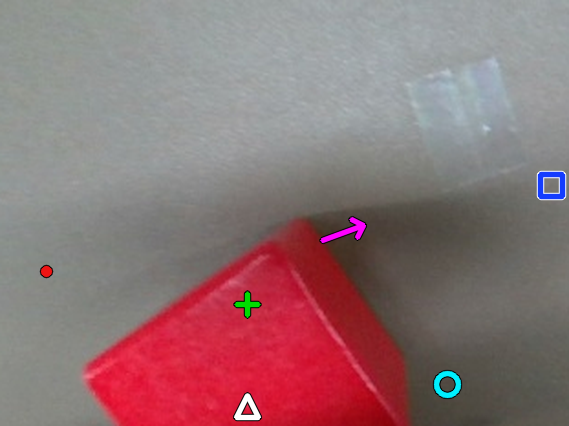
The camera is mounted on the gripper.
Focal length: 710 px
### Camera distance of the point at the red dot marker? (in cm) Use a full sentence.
The distance between the lens and the point at the red dot marker is 20.0 centimeters.

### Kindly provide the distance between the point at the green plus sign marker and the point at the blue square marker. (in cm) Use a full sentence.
The direct distance between the point at the green plus sign marker and the point at the blue square marker works out to 8.9 centimeters.

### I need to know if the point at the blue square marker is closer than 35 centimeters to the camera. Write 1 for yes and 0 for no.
1

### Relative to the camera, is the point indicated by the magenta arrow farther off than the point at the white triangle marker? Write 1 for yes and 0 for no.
1

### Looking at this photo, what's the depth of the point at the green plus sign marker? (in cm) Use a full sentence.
The distance from the camera to the point at the green plus sign marker is 14.0 centimeters.

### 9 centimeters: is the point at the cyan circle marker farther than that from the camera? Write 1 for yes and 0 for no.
1

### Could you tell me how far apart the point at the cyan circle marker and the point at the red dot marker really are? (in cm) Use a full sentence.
Taking depth into account, the point at the cyan circle marker and the point at the red dot marker are 11.2 centimeters apart.

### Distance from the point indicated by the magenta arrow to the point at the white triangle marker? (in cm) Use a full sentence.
Taking depth into account, the point at the white triangle marker and the point indicated by the magenta arrow are 6.3 centimeters apart.

